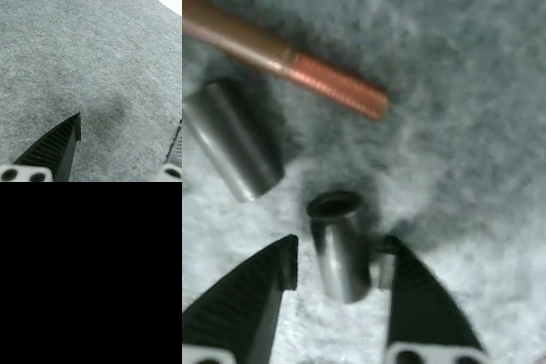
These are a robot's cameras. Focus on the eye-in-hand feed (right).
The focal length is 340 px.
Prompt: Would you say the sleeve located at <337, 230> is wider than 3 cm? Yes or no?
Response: no

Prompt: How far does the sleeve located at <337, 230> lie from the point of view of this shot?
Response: 0.091 m

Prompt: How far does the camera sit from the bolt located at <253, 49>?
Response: 0.076 m

